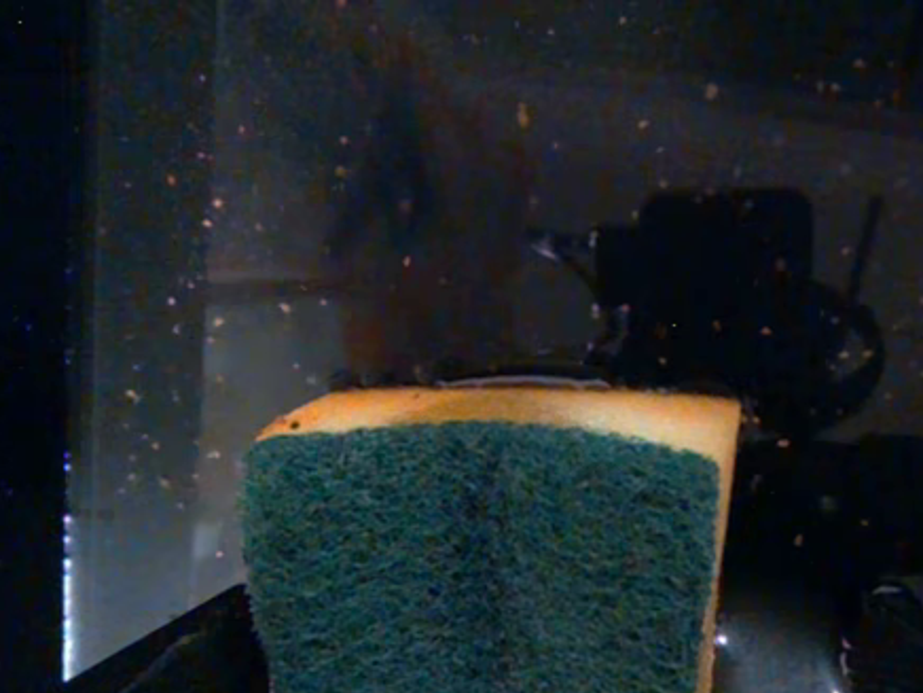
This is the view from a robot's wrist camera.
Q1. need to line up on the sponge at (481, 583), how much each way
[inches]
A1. 0.3 inches left; 0.7 inches up.

